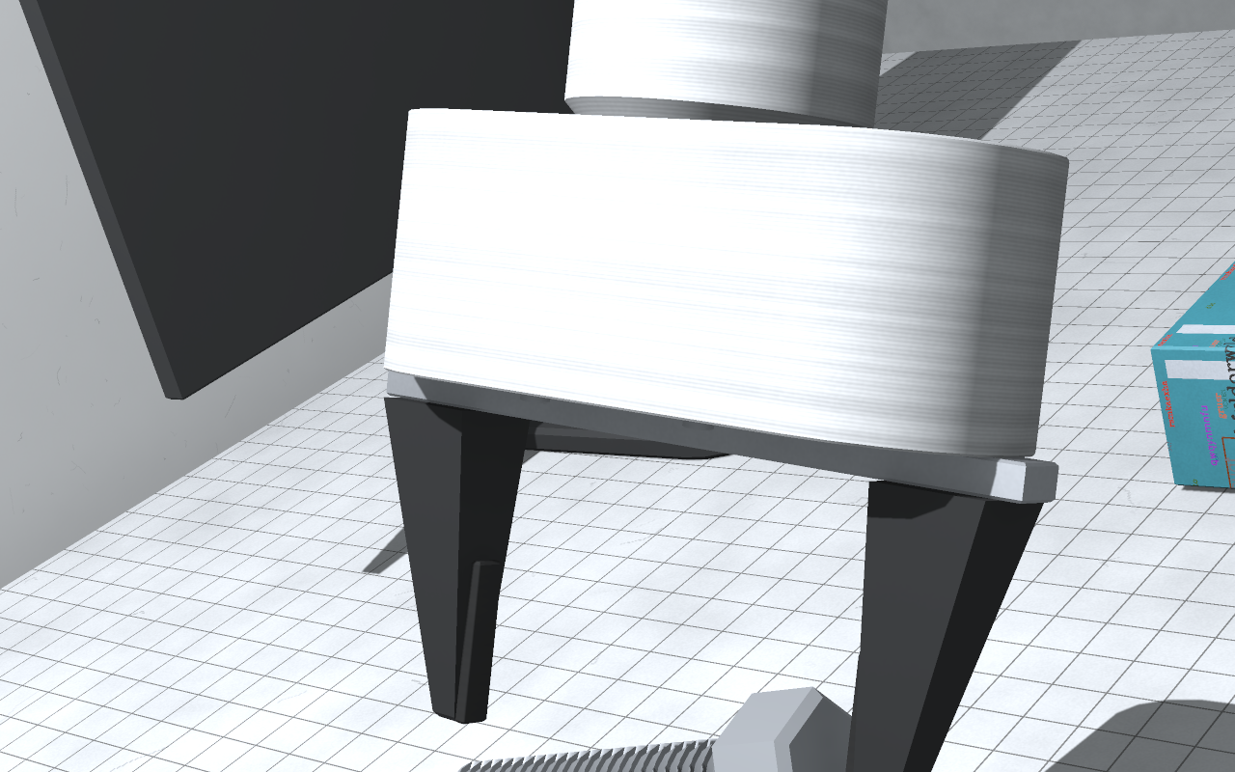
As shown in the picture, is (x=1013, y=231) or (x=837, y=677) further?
(x=837, y=677)

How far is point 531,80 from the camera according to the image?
2.461 feet

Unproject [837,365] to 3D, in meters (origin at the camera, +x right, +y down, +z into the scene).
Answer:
(0.032, -0.003, 0.297)

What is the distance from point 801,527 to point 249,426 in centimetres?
30.8

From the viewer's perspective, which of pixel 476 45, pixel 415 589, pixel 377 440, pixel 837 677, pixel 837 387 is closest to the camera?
pixel 837 387

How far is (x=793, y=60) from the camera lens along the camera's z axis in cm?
31.7

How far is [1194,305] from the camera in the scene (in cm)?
62.3

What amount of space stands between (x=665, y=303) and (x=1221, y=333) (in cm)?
33.0

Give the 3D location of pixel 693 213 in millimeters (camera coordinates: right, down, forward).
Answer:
(11, -26, 312)

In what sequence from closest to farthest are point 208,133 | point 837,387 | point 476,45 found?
point 837,387
point 208,133
point 476,45

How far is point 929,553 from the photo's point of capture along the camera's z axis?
0.305 meters

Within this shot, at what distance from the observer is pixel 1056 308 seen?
0.779m

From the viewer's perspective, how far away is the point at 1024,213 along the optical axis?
0.986 feet

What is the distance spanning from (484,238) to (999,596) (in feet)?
0.331

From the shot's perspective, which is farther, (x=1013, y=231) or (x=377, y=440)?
(x=377, y=440)

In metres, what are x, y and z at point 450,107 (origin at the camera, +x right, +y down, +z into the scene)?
(-0.058, -0.097, 0.718)

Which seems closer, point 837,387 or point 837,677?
point 837,387

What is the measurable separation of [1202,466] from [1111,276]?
0.642 ft

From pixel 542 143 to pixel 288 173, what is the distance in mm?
342

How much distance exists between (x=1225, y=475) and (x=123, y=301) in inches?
17.45

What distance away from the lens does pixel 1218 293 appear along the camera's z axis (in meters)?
0.626

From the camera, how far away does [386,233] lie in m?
0.695

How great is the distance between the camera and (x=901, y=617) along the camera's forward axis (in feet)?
1.013
